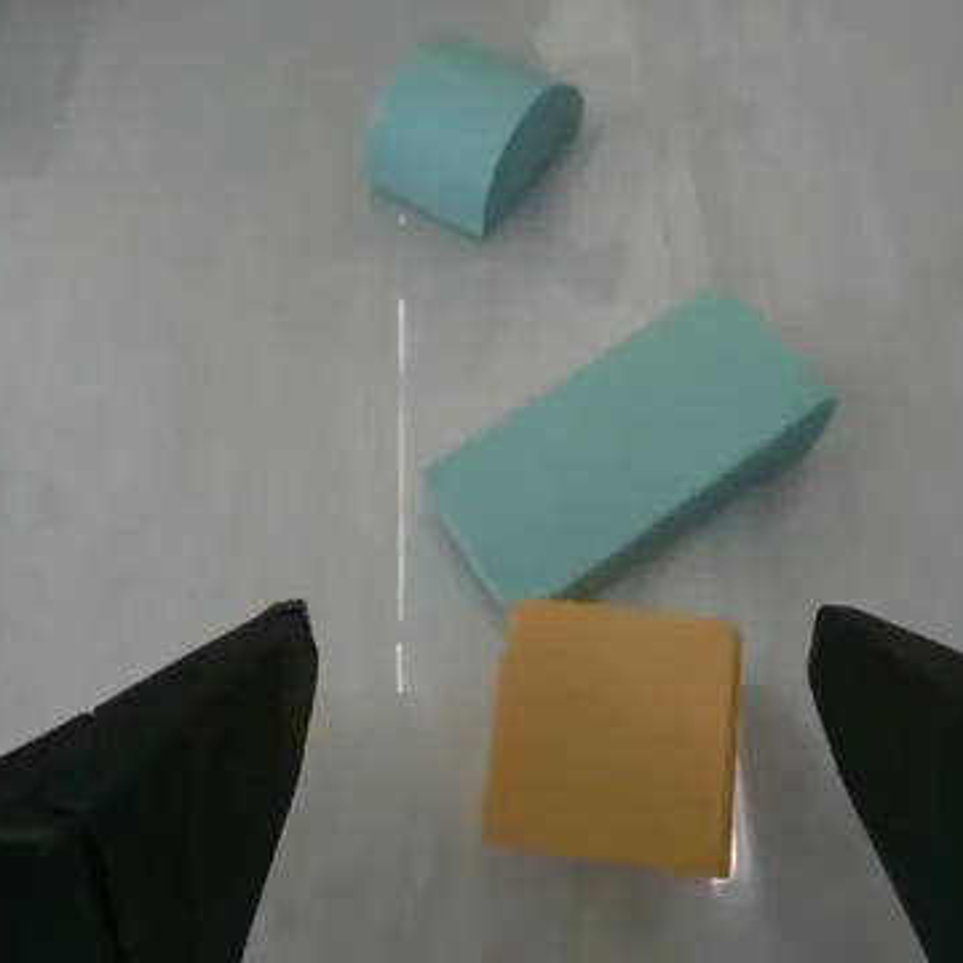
If the two objects were slid sideways until they lined up along the camera's line of sight, which would be blocked from view, the orange cube located at (613, 736) or the teal half-round block located at (469, 135)? the teal half-round block
If a second camera were placed far out along the first camera's view direction, facing back at it, which object would it see as closer, the orange cube located at (613, 736) or the teal half-round block located at (469, 135)? the teal half-round block
If x-coordinates increased from the right edge toward the left edge, would the teal bar have a lower x-coordinate than the teal half-round block located at (469, 135)? yes
After mirroring the image left-to-right, which would appear higher, the orange cube located at (613, 736) or the teal half-round block located at (469, 135)? the teal half-round block
Suppose a light puff of air blows the teal half-round block located at (469, 135) slightly toward the camera's left. Do the teal half-round block located at (469, 135) and the teal bar end up closer together or further apart? further apart
